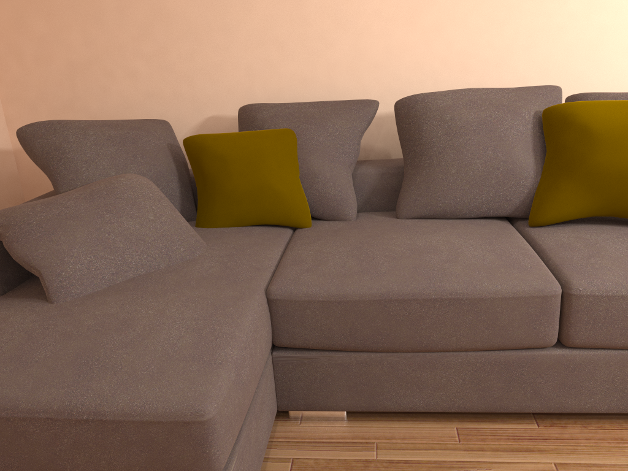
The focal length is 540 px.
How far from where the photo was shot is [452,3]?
2.85 meters

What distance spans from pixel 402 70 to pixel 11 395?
2.42 m

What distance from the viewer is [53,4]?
307 cm

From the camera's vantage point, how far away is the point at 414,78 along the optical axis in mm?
2987

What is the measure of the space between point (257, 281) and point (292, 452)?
0.61 meters

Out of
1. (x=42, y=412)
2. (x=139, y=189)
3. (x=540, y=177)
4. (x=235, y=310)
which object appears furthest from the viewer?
(x=540, y=177)

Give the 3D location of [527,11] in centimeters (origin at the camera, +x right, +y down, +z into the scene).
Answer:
(111, -116, 282)

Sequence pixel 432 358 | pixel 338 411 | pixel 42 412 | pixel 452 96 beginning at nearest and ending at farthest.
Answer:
1. pixel 42 412
2. pixel 432 358
3. pixel 338 411
4. pixel 452 96

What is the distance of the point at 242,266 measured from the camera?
2075mm

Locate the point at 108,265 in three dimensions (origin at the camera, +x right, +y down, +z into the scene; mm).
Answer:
(-731, 106, 1932)

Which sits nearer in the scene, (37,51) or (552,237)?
(552,237)

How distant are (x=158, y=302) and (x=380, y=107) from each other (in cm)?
182

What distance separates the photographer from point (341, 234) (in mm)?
2352

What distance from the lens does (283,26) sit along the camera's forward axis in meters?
2.97

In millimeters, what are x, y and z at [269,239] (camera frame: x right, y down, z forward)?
(-195, 17, 2387)

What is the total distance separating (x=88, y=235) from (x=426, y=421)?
1.40m

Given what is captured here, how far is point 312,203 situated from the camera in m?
2.62

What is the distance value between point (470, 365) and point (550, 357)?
10.5 inches

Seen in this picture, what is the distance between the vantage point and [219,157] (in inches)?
100

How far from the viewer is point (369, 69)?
300 cm

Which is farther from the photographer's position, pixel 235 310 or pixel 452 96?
pixel 452 96

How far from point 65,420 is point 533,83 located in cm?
272

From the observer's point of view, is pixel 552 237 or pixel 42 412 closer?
pixel 42 412
